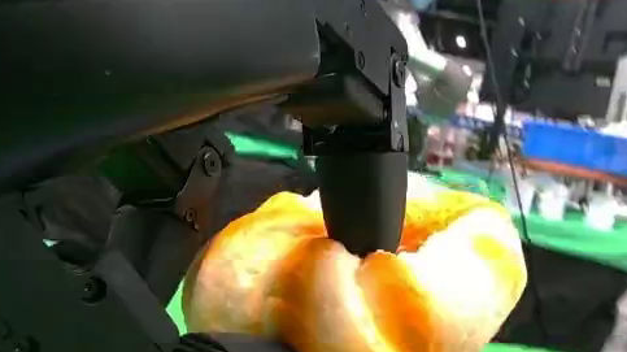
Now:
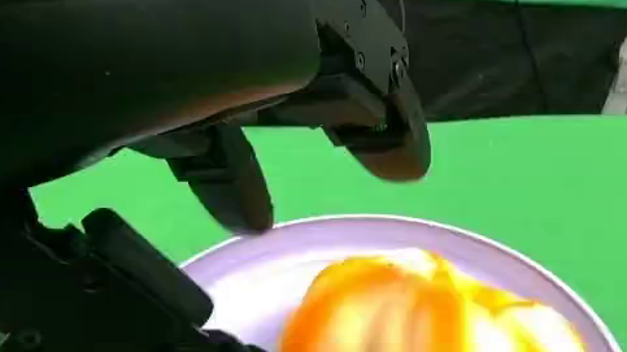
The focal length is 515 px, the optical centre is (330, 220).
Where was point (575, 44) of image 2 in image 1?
[577, 291]
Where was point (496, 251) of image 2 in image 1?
out of view
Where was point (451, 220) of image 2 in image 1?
out of view
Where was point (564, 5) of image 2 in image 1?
[569, 255]
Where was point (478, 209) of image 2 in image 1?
out of view
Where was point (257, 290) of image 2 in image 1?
out of view
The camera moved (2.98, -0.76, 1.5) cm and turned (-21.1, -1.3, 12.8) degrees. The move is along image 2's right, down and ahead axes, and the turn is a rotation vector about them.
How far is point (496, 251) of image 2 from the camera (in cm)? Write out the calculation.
Same point in image 1: out of view, so can't triangulate
Estimated depth ~ 24.8 cm
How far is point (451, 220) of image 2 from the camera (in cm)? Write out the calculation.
Same point in image 1: out of view, so can't triangulate
Estimated depth ~ 31.7 cm
